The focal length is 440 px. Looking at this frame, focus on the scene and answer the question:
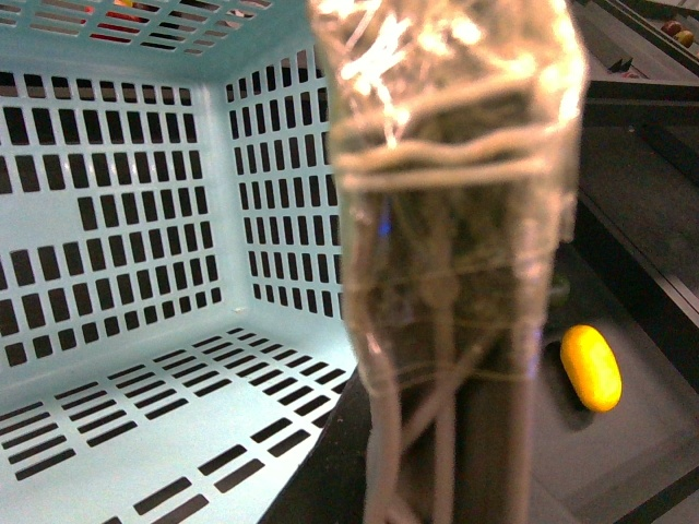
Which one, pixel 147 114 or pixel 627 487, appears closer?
pixel 147 114

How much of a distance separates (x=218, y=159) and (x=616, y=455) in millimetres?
650

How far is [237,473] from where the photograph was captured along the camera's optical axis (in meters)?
0.215

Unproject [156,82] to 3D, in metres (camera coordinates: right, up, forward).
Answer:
(-0.137, 0.132, 0.309)

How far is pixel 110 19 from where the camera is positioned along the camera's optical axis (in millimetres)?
239

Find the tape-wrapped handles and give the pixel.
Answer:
[459,274]

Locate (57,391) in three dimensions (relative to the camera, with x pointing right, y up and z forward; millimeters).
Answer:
(-197, -83, 292)

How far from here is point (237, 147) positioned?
0.349 metres

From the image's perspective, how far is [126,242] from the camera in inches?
12.11

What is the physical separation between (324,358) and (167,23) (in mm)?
233

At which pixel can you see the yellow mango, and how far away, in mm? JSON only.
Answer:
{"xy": [590, 368], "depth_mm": 626}

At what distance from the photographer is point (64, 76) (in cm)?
27.2

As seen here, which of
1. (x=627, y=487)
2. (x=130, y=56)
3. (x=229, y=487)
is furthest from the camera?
(x=627, y=487)

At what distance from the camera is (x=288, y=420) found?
25.1cm

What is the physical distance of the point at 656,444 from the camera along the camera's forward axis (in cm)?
64.0

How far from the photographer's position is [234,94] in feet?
1.088

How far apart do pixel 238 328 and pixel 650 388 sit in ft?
2.285

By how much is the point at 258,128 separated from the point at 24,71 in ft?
0.470

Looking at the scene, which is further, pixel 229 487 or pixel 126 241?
pixel 126 241
